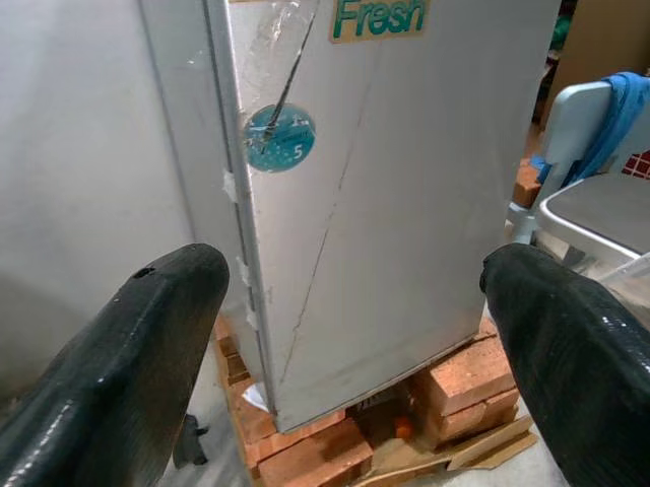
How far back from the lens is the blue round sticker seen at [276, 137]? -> Maybe 40.8 cm.
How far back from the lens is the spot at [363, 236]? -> Maybe 53.5 cm.
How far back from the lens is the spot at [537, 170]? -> Maybe 110.3 cm.
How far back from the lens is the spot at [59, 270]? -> Maybe 88.5 cm.
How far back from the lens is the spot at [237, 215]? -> Maybe 47.3 cm.
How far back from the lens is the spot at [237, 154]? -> Maybe 40.7 cm.
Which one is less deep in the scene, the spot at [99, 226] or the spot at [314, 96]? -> The spot at [314, 96] is nearer the lens.
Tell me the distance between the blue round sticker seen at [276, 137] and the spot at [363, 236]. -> Around 18.8 cm, point to point.
